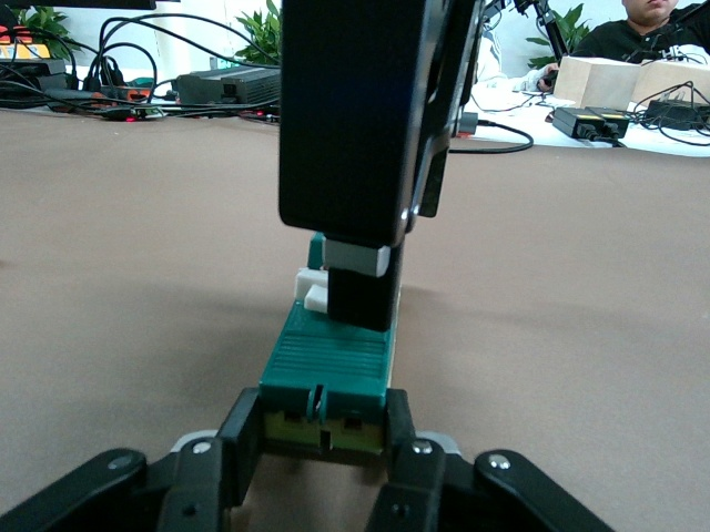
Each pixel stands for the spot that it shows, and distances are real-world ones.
[request] For the log: distance between the spot at 163,223 and the spot at 511,294?
[reply] 24.9 cm.
[request] For the log: distance between the spot at 622,376 and the spot at 434,448?
[reply] 12.4 cm.
[request] For the log: distance between the spot at 475,184 and the spot at 334,174?
[reply] 33.5 cm.
[request] camera to the spot at 622,376 longer than camera to the spot at 665,259?
[reply] No.
[request] Would you say the spot at 511,294 lies more than 10 cm from where the camera is?
[reply] Yes.
[request] Which one is farther, camera-wise: the spot at 163,223 or the spot at 475,184?
[reply] The spot at 475,184.
